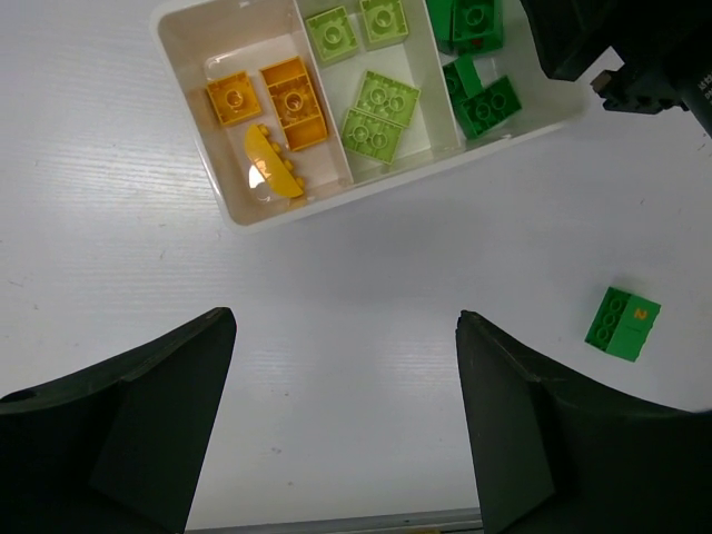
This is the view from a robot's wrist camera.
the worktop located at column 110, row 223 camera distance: 35.5 cm
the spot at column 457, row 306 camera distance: 42.4 cm
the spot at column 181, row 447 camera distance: 10.9 cm
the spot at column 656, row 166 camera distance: 43.0 cm
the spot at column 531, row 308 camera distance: 43.9 cm
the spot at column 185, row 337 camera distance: 11.4 cm
